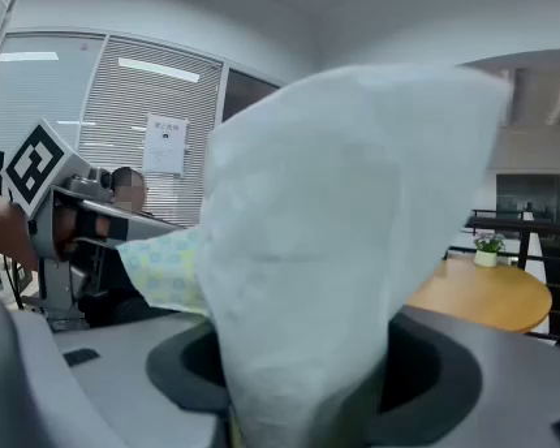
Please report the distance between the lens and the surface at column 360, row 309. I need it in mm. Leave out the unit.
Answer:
62
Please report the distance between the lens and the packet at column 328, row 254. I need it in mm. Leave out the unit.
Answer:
62
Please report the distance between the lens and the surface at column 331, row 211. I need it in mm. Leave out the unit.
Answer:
61
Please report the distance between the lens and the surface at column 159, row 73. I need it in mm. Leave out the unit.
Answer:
1230
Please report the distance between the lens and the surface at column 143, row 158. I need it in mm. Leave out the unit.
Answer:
1299
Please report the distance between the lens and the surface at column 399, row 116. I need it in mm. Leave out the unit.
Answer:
53
